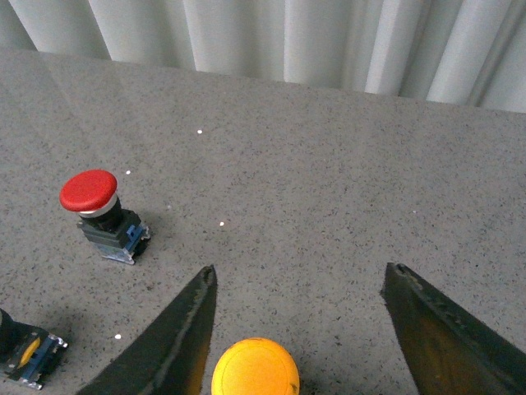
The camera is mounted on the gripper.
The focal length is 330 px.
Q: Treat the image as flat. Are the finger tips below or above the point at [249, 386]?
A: above
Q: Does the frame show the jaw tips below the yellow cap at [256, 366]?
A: no
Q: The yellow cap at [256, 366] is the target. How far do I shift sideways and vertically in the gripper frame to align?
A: 1.1 centimeters left, then 6.6 centimeters down
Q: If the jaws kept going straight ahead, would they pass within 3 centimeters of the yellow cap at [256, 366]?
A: no
